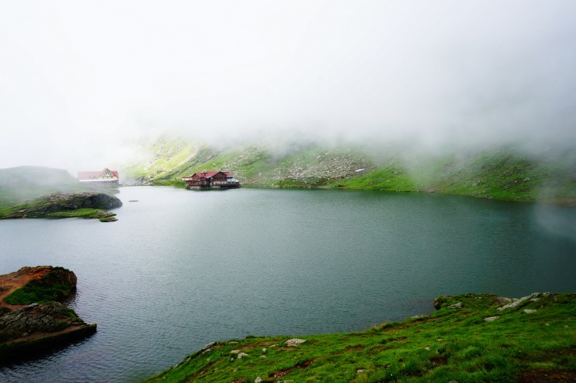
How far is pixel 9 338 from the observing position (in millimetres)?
39438

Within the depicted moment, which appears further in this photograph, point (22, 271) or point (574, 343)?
point (22, 271)

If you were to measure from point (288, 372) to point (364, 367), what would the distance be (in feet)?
23.5

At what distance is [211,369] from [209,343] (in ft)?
26.7

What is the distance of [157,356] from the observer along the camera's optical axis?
123ft

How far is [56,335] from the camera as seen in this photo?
41219 mm

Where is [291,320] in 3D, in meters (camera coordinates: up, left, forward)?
(-20.07, -0.53, 43.94)

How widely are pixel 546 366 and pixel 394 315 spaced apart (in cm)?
3002

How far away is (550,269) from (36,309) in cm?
9442

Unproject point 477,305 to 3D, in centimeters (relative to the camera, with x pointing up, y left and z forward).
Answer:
(-1716, -2854, 4256)

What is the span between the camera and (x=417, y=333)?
31.3 metres

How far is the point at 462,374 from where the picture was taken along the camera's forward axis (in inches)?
635

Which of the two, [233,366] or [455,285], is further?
[455,285]

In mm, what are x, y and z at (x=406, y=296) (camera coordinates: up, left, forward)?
(-18667, -21017, 49969)

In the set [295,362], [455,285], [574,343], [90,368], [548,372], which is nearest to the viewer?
[548,372]

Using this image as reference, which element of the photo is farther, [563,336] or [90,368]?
[90,368]

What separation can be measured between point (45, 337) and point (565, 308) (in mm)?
63216

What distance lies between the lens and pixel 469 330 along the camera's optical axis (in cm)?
2789

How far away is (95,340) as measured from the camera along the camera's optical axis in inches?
1641

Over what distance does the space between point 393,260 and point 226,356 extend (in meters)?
47.5

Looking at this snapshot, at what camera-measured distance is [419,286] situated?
53.8 m

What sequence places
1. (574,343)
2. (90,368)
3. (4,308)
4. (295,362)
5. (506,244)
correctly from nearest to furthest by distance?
(574,343)
(295,362)
(90,368)
(4,308)
(506,244)

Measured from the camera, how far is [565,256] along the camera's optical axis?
65688 millimetres
